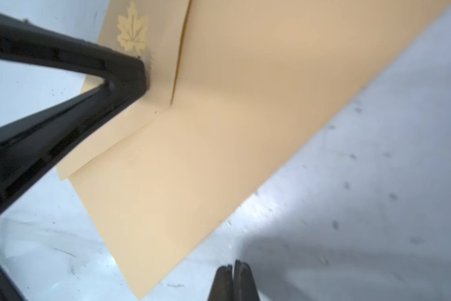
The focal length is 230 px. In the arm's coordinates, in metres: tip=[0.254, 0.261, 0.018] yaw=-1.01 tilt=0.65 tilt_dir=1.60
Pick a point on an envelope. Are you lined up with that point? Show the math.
Envelope: pixel (269, 62)
Going straight down, the gripper lands at: (243, 270)
Gap right in the image ≈ 0.010 m
Gap up in the image ≈ 0.079 m
Image right, in the arm's axes = (cos(yaw), sin(yaw)) = (cos(-1.01), sin(-1.01)) = (0.532, -0.847)
Image up, in the arm's axes = (-sin(yaw), cos(yaw)) = (0.847, 0.532)
Move = gap right × image right + gap up × image up = 0.010 × (0.532, -0.847) + 0.079 × (0.847, 0.532) = (0.072, 0.034) m
New position = tip + move = (0.254, 0.261) + (0.072, 0.034) = (0.326, 0.295) m
Length of the move = √(0.072² + 0.034²) = 0.080 m
Lined up (within 0.02 m)? 0.080 ≥ 0.02, so no
